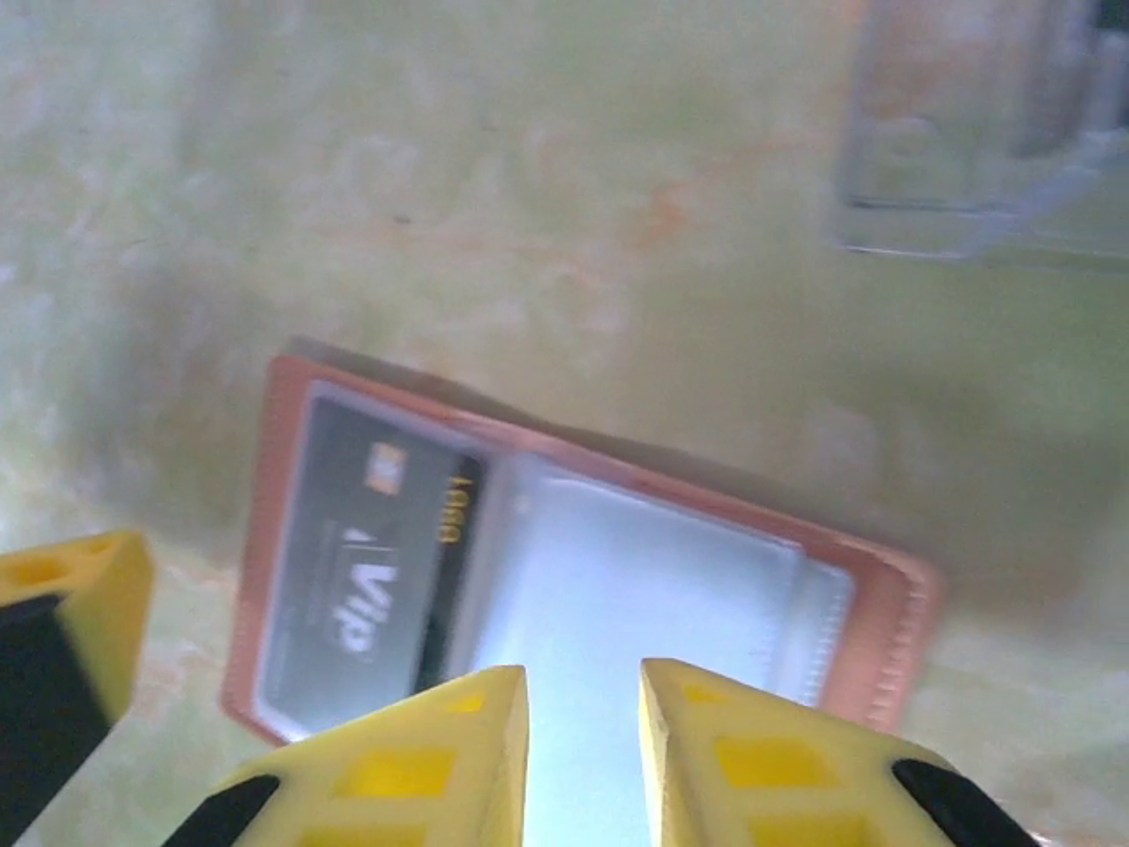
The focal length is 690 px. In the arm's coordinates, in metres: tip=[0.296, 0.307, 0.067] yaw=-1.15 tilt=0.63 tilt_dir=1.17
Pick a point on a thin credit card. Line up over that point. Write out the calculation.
Thin credit card: pixel (385, 498)
Where the gripper would land: (691, 608)
Error right in the picture ≈ -0.072 m
Error up in the picture ≈ 0.021 m
Picture right, in the arm's axes = (cos(yaw), sin(yaw)) = (cos(-1.15), sin(-1.15)) = (0.408, -0.913)
Picture up, in the arm's axes = (-sin(yaw), cos(yaw)) = (0.913, 0.408)
Move = error right × picture right + error up × picture up = -0.072 × (0.408, -0.913) + 0.021 × (0.913, 0.408) = (-0.010, 0.074) m
Target = tip + move = (0.296, 0.307) + (-0.010, 0.074) = (0.286, 0.381) m
Length of the move = √((-0.010)² + 0.074²) = 0.075 m
Already lined up (within 0.02 m)? 0.075 ≥ 0.02, so no
